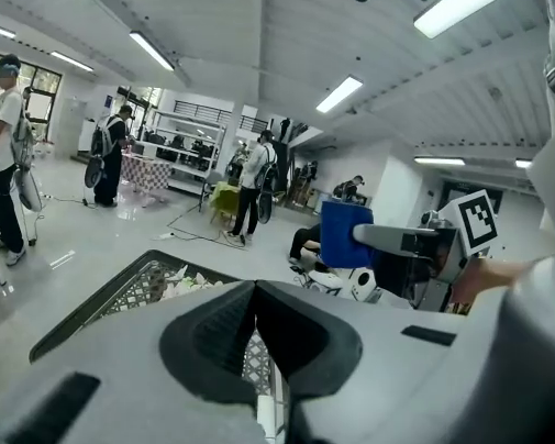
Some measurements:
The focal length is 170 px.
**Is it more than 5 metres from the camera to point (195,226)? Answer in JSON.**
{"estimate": false}

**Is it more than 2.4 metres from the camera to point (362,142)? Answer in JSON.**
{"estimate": true}

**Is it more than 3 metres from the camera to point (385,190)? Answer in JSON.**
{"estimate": true}

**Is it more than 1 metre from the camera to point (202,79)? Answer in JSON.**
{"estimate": true}

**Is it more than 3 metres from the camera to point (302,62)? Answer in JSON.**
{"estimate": false}

